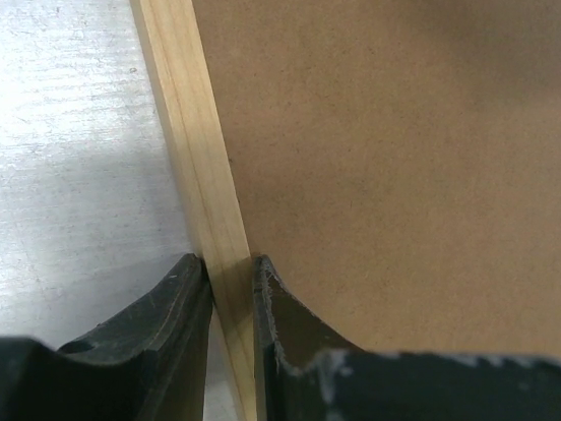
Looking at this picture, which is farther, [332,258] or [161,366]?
[332,258]

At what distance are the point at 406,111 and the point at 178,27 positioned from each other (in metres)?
0.093

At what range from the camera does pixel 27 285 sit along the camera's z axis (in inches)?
5.15

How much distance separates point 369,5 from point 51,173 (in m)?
0.125

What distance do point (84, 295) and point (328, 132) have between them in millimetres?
102

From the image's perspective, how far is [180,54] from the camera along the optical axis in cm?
13.2

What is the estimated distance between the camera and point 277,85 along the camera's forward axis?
0.504 feet

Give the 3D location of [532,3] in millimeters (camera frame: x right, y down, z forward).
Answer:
(105, -87, 193)

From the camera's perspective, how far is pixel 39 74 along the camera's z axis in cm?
12.5

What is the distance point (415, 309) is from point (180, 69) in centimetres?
13.6

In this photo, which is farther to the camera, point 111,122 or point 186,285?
point 111,122

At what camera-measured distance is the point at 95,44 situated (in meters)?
0.130

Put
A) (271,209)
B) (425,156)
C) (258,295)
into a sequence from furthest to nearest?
(425,156)
(271,209)
(258,295)

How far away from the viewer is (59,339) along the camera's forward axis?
5.39 inches

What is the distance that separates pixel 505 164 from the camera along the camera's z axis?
202mm

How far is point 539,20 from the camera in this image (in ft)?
0.645

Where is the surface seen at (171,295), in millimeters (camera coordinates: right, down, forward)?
(-26, 20, 100)

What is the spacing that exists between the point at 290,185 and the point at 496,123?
3.95 inches

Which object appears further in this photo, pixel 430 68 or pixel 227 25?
pixel 430 68

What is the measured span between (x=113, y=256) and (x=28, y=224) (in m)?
0.028

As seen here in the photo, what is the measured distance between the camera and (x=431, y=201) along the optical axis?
18.8cm

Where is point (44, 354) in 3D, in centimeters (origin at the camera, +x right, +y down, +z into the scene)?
(-1.9, 1.2, 3.4)

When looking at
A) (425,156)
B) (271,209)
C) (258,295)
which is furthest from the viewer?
(425,156)
